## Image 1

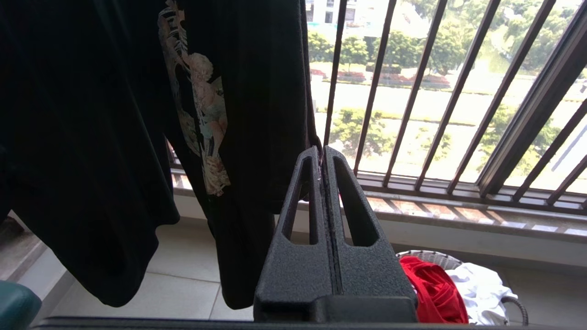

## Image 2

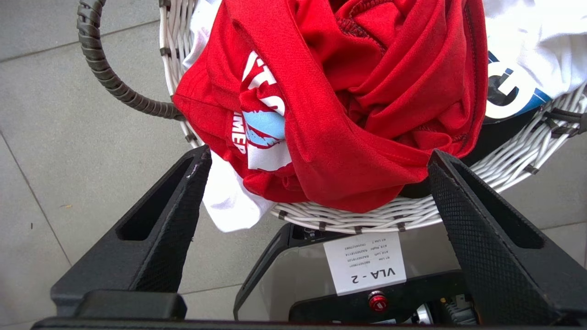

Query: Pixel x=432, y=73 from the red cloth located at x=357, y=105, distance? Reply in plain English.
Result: Estimated: 4.8 cm.
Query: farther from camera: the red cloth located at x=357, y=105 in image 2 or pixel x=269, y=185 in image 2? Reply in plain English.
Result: Pixel x=269, y=185 in image 2 is the farther one.
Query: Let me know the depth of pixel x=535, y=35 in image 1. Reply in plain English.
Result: 80.2 cm.
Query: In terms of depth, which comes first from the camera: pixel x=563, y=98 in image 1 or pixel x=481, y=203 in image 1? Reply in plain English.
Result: Pixel x=563, y=98 in image 1 is nearer the lens.
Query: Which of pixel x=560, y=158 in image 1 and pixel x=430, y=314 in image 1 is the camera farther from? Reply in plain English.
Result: Pixel x=560, y=158 in image 1 is deeper.
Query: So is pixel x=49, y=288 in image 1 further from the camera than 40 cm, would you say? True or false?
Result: true
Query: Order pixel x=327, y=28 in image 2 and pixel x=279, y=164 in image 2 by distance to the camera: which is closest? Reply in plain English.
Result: That would be pixel x=327, y=28 in image 2.
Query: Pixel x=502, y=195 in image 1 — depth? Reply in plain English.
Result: Looks like 114.9 cm.
